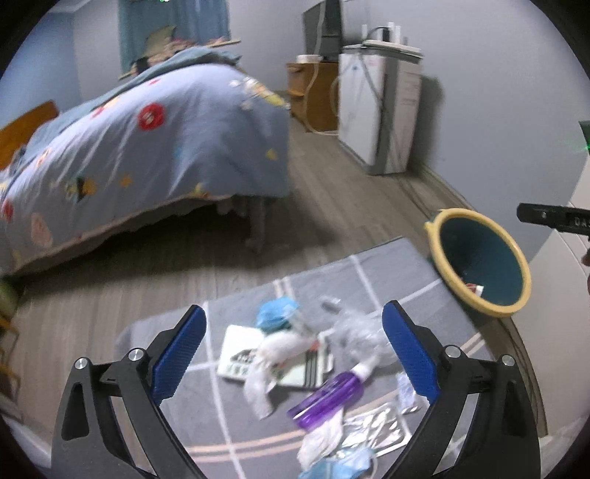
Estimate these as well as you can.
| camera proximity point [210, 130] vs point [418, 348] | point [418, 348] |
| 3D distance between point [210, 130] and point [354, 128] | 80 centimetres |
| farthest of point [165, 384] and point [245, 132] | point [245, 132] |
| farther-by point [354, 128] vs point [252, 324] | 70 centimetres |
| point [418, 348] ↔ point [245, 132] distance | 54 centimetres |
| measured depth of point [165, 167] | 49 centimetres |
